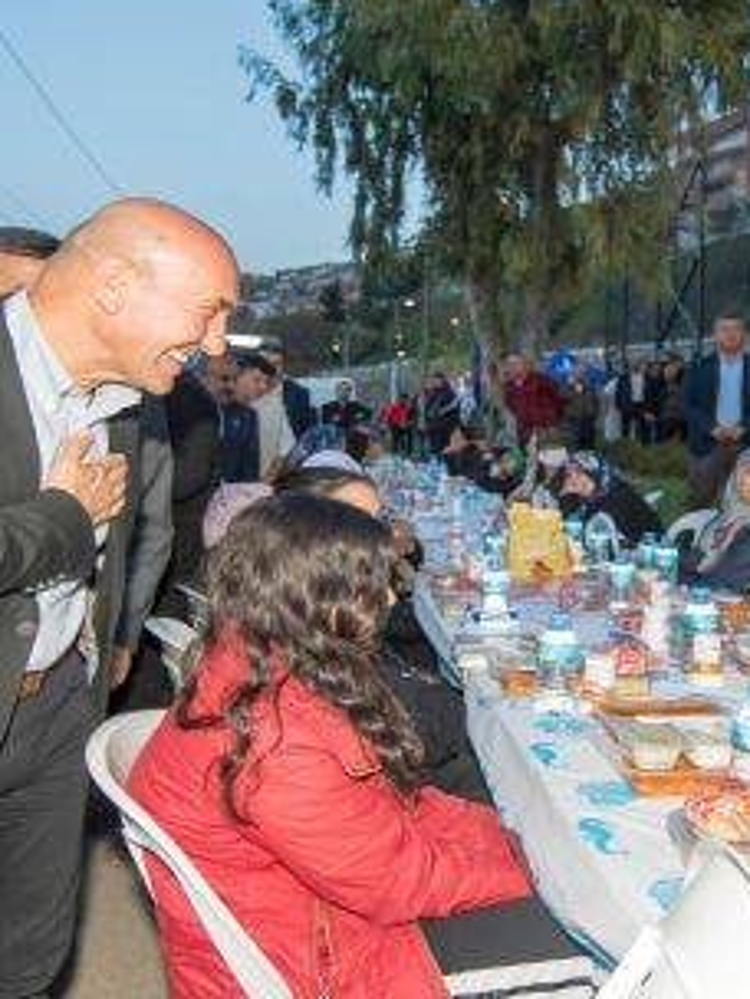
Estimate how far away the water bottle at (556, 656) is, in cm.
271.1
